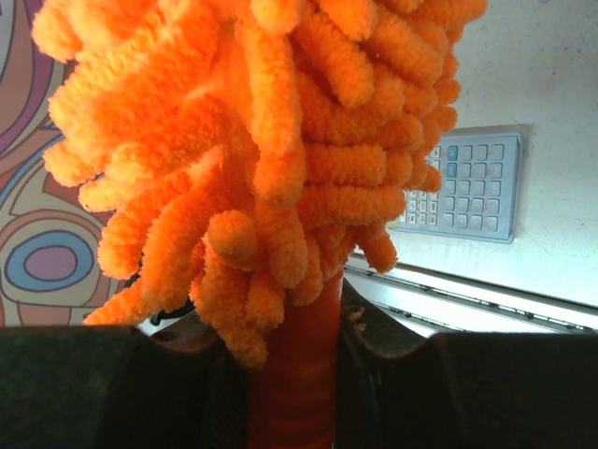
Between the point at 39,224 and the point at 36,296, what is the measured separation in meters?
0.114

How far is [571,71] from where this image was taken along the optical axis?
9.59 inches

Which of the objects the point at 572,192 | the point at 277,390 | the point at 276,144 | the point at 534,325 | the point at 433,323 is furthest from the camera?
the point at 433,323

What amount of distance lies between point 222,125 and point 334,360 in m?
0.061

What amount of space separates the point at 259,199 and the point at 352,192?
2.0 cm

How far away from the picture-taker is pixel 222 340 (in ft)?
0.236

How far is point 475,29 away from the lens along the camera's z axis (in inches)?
10.90

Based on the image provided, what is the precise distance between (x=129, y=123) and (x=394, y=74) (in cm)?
5.0

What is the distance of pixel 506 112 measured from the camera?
0.888 ft

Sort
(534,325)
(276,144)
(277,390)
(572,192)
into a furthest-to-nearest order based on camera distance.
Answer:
1. (534,325)
2. (572,192)
3. (277,390)
4. (276,144)

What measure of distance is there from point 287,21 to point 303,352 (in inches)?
2.65

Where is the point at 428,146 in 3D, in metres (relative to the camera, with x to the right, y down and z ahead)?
(0.031, -0.020, 0.088)

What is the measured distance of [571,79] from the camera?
244 millimetres

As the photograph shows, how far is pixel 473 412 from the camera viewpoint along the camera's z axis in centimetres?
3.2

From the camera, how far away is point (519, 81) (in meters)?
0.263

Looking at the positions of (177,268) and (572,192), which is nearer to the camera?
(177,268)

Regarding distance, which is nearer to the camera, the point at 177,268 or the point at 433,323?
the point at 177,268

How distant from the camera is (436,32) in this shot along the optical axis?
7.5 centimetres

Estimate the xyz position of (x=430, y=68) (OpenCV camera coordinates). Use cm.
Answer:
(2.6, -3.2, 7.3)

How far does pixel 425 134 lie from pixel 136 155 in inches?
2.44

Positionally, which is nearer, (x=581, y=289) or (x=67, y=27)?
(x=67, y=27)

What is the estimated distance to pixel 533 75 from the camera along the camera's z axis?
0.257 m

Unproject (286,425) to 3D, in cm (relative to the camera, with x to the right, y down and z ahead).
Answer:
(-0.3, 4.9, 9.2)
